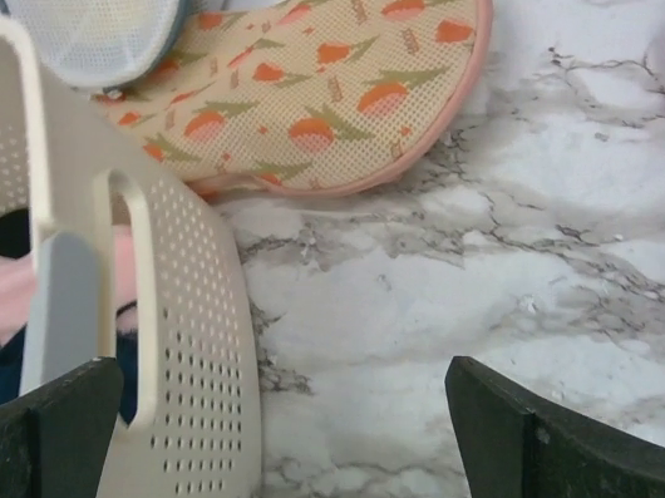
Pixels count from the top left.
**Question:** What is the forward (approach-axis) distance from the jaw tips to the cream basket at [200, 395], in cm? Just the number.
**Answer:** 5.8

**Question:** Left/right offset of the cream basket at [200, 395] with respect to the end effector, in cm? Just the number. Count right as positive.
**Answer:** -4.6

